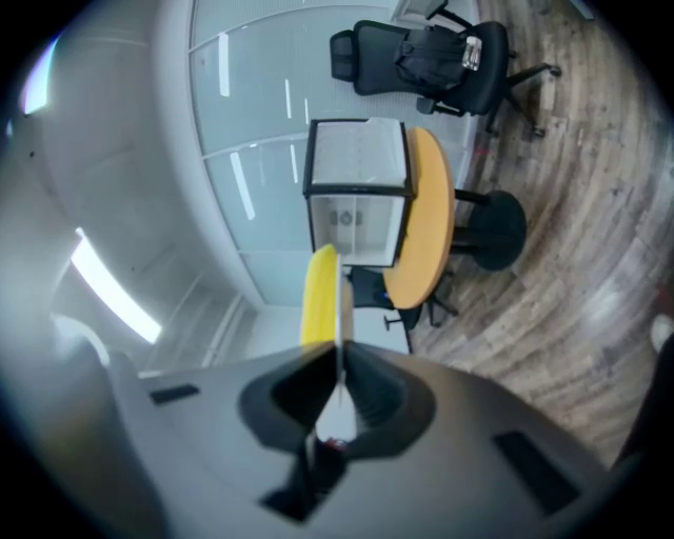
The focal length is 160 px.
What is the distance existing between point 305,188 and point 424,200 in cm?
46.0

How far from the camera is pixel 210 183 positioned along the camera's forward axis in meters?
1.179

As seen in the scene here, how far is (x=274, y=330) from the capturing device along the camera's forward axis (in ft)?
7.392

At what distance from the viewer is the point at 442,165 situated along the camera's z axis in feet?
1.271

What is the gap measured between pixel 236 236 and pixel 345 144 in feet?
5.128

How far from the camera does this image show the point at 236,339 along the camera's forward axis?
7.003 ft

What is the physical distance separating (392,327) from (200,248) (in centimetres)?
292.2

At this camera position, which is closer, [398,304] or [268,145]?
[398,304]

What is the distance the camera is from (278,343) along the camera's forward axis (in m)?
2.088

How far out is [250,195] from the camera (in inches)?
50.14

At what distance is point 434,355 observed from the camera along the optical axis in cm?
143.6

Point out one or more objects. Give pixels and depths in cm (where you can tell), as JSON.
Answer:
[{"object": "corn", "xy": [317, 297], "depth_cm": 14.3}, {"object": "plate", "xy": [344, 315]}]

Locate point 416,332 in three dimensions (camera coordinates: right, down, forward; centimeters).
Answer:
(103.5, 89.3, 192.3)

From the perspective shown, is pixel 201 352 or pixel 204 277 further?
pixel 204 277

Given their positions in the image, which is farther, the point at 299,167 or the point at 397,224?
the point at 299,167

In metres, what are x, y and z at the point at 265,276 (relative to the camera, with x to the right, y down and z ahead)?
(-0.973, 0.138, 1.979)

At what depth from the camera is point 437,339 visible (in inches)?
56.33

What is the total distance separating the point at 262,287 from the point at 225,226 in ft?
3.281
